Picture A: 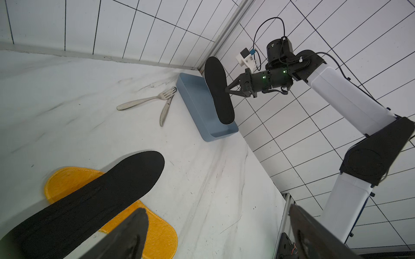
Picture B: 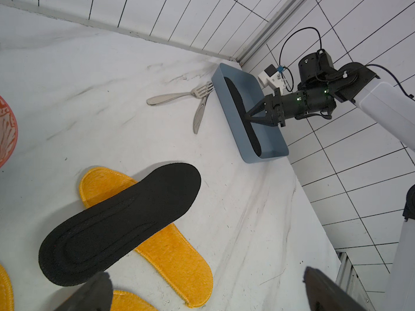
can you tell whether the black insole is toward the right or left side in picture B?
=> left
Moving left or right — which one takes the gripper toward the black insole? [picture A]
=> left
